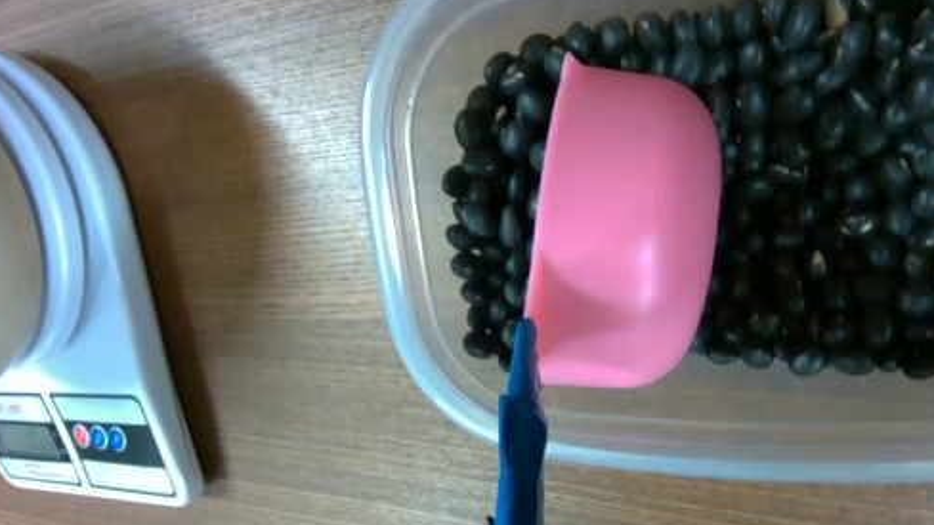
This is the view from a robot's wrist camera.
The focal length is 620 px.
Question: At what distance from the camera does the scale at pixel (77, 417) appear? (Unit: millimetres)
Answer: The camera is 304 mm from the scale at pixel (77, 417).

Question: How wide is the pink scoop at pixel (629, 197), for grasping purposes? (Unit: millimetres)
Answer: Somewhere near 41 mm.

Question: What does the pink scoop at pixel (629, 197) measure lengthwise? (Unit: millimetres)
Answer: around 70 mm

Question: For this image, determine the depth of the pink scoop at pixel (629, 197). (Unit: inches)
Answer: Close to 5.2 in.

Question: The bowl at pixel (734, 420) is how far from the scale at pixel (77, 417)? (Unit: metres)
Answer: About 0.308 m apart.

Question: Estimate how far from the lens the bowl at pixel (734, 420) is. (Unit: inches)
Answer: Roughly 8.1 in.

